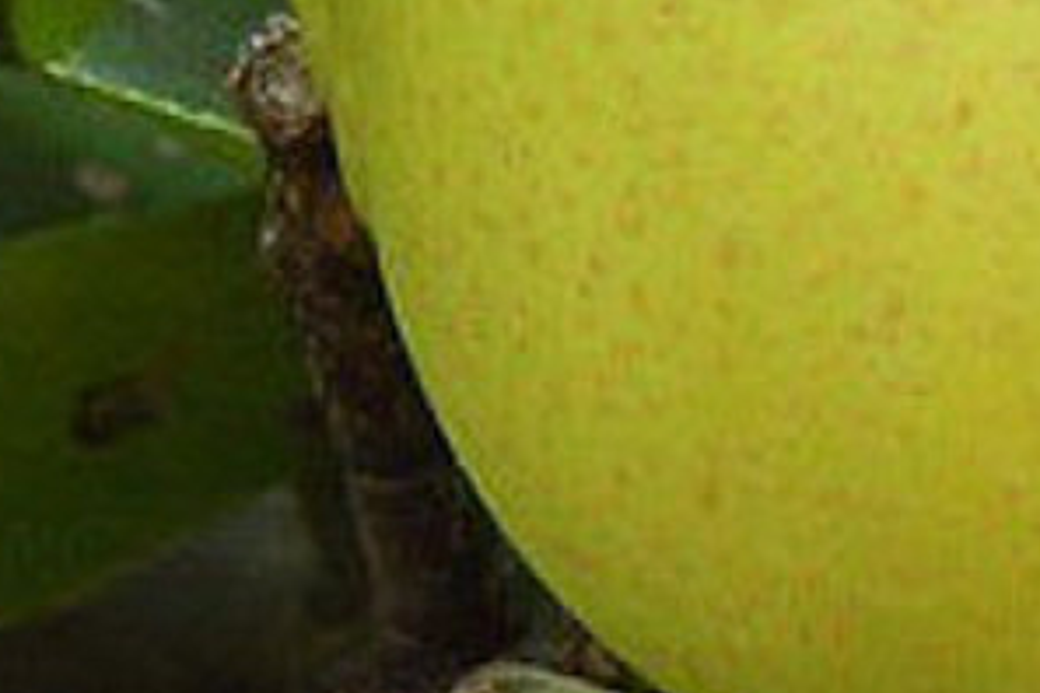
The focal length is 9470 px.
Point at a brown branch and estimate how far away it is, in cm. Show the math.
Pixel: (372, 404)
Opposite edges: (260, 33), (449, 677)
Size in the image = √((449 - 260)² + (677 - 33)²) = 671 px
True size ≈ 3.6 cm
Depth = focal length × true size / size in the image = 9470 × 3.6 / 671 = 50.8 cm
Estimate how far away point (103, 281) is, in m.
0.592
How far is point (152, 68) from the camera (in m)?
0.538
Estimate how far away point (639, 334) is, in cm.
42.0
